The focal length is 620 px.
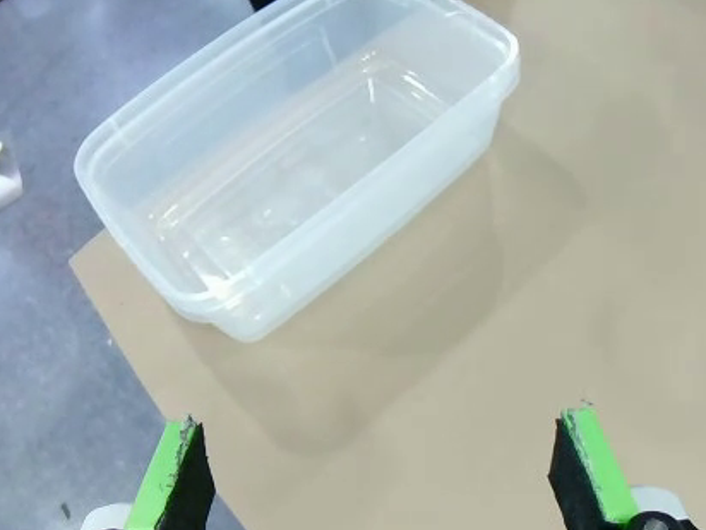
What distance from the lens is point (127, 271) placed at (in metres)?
0.55

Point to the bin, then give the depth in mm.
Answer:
(300, 134), 575 mm

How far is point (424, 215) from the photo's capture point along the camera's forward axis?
52.7 cm

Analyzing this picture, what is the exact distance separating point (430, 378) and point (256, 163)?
0.839 feet

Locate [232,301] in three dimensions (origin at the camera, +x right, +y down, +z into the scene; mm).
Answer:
(-76, 23, 388)

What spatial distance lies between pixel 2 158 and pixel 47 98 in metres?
0.28

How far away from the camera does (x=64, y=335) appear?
1.57 m

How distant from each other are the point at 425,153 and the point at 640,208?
0.699 feet

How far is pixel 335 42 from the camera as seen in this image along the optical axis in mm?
578

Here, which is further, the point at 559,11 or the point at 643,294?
the point at 559,11

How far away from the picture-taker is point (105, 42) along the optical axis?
7.044 feet

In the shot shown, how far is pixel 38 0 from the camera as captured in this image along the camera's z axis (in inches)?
95.15

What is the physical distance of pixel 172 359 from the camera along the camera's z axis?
496 millimetres

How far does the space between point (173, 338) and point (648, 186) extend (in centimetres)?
43.5

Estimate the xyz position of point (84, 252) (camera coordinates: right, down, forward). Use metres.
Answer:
(-0.261, -0.012, 0.567)

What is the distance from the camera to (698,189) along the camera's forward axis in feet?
1.64

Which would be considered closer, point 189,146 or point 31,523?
point 189,146

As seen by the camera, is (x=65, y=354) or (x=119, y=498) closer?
(x=119, y=498)
